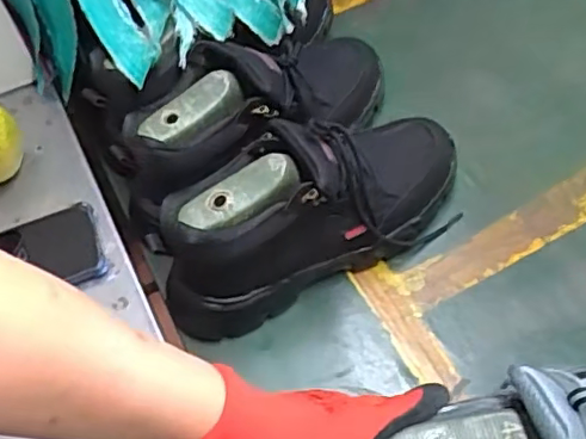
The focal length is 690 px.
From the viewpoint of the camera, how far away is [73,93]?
76.8 centimetres

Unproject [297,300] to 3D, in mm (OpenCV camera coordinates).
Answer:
(5, 77, 661)

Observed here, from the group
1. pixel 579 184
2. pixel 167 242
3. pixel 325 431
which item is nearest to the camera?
pixel 325 431

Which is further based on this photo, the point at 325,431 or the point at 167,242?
the point at 167,242

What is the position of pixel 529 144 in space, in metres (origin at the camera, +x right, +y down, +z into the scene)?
(0.266, -0.084, 0.779)

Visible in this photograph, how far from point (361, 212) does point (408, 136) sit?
0.358ft

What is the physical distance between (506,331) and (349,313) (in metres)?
0.144

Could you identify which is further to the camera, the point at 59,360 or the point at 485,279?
the point at 485,279

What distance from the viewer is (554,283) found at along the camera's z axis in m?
0.653

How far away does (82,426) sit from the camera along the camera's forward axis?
0.339 metres

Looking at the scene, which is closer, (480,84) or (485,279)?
(485,279)

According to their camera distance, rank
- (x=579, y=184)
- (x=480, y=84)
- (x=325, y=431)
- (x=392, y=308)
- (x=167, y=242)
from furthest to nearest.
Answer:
(x=480, y=84) > (x=579, y=184) > (x=392, y=308) > (x=167, y=242) > (x=325, y=431)

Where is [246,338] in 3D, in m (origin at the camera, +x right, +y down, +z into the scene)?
(-0.043, 0.110, 0.641)

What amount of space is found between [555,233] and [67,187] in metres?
0.487

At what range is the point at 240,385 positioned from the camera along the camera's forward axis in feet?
1.307

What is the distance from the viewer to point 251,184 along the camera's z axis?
0.566 meters

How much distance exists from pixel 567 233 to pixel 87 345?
51.8cm

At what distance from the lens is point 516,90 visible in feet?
2.645

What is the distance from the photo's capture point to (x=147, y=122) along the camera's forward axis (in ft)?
2.006

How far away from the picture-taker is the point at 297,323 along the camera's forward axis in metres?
0.650

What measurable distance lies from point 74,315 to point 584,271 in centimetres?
51.0

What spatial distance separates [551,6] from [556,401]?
0.605 m

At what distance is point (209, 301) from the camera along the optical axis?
602 millimetres
